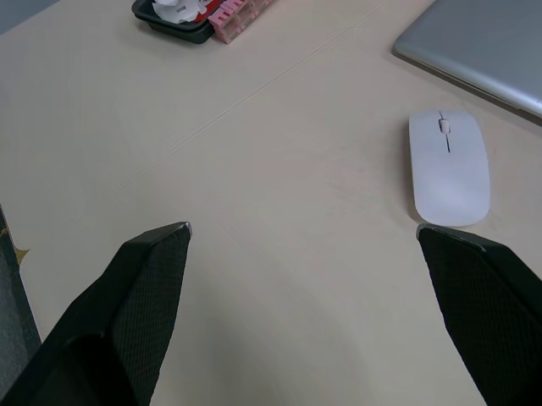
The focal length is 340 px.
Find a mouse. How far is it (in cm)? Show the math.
Pixel: (449, 167)
Edge pixels: (412, 170), (488, 165)
Apparent size = sqrt((488 - 412)^2 + (170 - 165)^2) = 76 px
Physical size: about 5.7 cm
Distance from the camera = focal length * physical size / apparent size = 340 * 5.7 / 76 = 25.5 cm
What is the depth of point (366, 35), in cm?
37.7
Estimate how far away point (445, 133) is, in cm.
27.8
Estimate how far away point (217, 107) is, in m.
0.373
